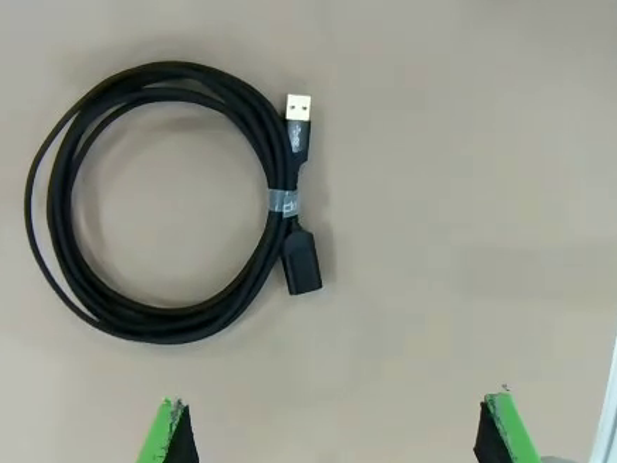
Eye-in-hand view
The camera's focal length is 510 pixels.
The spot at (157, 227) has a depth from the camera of 28 cm.
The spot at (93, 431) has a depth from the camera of 30 cm.
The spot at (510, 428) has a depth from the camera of 11 cm.
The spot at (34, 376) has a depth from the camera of 30 cm.
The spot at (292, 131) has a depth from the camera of 26 cm.
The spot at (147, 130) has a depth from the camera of 27 cm.
